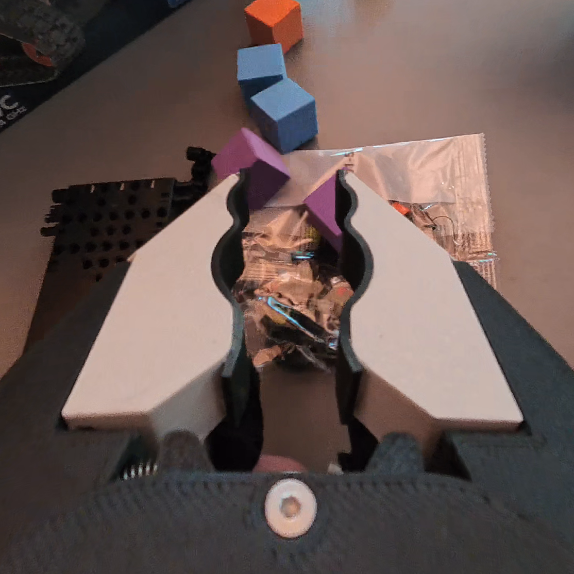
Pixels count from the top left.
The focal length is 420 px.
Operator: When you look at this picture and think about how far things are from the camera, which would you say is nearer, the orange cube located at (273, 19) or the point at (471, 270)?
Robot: The point at (471, 270).
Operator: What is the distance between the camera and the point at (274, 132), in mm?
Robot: 207 millimetres.
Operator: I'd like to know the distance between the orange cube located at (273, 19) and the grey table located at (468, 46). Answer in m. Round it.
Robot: 0.12 metres.
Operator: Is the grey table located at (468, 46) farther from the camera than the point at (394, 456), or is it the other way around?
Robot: The grey table located at (468, 46).
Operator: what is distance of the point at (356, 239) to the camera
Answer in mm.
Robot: 100 millimetres.
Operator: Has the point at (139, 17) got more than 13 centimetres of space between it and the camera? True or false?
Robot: True.
